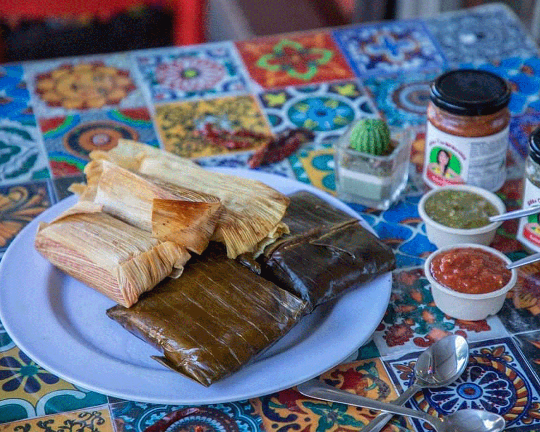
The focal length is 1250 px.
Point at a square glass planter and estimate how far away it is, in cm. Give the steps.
Position in the image: (373, 171)
Endpoints: (336, 186), (409, 157)
Apparent span = sqrt((409 - 336)^2 + (186 - 157)^2) = 79 px
True span: about 7.0 cm
Distance from the camera = focal length * true span / apparent span = 1250 * 7.0 / 79 = 110.8 cm
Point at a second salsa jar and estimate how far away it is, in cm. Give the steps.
Position in the image: (467, 129)
Endpoints: (461, 183), (473, 69)
Apparent span = sqrt((473 - 461)^2 + (183 - 69)^2) = 115 px
True span: about 9.9 cm
Distance from the camera = focal length * true span / apparent span = 1250 * 9.9 / 115 = 107.6 cm
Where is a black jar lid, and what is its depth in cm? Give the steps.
Position in the image: (470, 92)
Endpoints: (430, 91), (509, 94)
Apparent span = sqrt((509 - 430)^2 + (94 - 91)^2) = 79 px
True span: about 6.7 cm
Distance from the camera = focal length * true span / apparent span = 1250 * 6.7 / 79 = 106.0 cm
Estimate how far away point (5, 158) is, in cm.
119.6
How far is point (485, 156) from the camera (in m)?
1.081
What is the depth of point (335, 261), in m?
0.990
